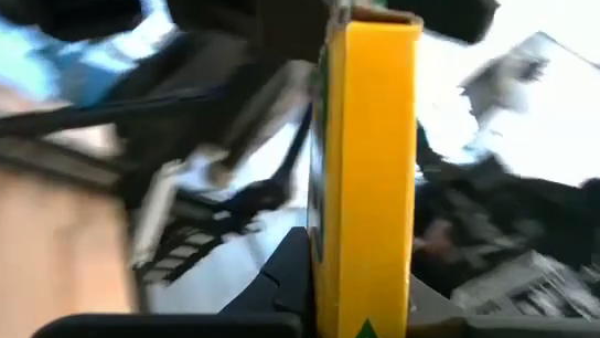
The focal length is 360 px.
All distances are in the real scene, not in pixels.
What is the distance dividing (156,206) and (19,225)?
0.162 meters

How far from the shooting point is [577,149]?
261.3 cm

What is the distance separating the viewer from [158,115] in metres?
0.436

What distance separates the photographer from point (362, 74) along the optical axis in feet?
0.177

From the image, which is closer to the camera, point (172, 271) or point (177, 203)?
point (177, 203)

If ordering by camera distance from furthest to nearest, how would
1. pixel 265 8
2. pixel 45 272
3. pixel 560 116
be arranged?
pixel 560 116 → pixel 45 272 → pixel 265 8

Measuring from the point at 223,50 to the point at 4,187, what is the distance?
0.500m

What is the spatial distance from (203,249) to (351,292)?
67.9cm

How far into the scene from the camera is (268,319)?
35 millimetres

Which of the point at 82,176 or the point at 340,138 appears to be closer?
the point at 340,138

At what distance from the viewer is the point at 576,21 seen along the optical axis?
8.227 ft

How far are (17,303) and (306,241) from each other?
383 millimetres

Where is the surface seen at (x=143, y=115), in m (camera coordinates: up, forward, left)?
(0.065, 0.429, 0.190)

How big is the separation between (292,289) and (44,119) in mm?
438

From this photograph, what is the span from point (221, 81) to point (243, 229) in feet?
1.189

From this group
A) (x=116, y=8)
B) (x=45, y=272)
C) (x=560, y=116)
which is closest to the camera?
(x=116, y=8)

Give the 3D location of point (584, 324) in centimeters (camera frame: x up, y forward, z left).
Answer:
(-1.6, 3.7, -2.9)

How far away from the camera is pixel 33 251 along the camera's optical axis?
377 millimetres

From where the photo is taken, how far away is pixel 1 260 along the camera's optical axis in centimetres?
34.4

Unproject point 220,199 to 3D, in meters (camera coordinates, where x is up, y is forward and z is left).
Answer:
(-0.064, 0.739, 0.168)

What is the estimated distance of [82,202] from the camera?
18.72 inches

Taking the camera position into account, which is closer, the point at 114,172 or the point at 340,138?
the point at 340,138

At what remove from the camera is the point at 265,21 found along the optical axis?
9.8 cm
